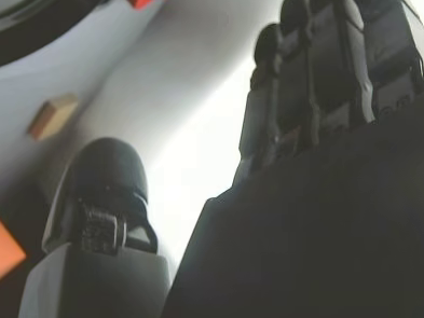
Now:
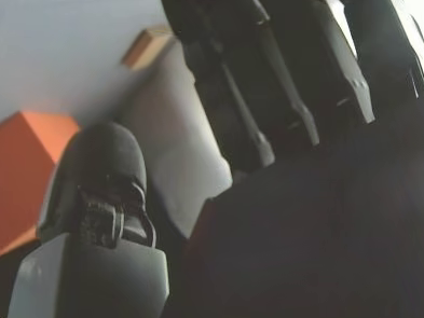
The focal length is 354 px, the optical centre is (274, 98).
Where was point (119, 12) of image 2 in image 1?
[12, 92]
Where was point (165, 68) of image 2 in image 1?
[79, 131]
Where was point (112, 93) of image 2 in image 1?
[22, 162]
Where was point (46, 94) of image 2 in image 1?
out of view
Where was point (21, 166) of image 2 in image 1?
out of view
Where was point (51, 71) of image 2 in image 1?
out of view
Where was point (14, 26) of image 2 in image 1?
out of view
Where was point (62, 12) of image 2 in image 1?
out of view
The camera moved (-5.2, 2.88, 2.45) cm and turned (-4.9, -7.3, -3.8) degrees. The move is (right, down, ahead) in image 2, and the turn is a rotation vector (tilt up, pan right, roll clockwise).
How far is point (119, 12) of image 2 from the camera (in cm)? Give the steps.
Same point in image 1: (12, 92)
Lens distortion: small
Corrected for the turn = (12, 92) rotated by (4.9, 7.3, 3.8) degrees = (76, 49)
Parallax in x = 76 - 119 = -43 px
Pixels from centre = 76 - 274 = -198 px
Depth = (focal length × move right - pixels from centre × move ahead) / parallax = (354 × (-5.2) - (-198) × 2.45) / (-43) = (-1840.8 - (-485.1)) / (-43) = -1355.7 / (-43) = 31.5 cm
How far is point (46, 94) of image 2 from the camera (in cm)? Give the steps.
Same point in image 1: out of view, so can't triangulate
Depth by eye ≈ 35.7 cm
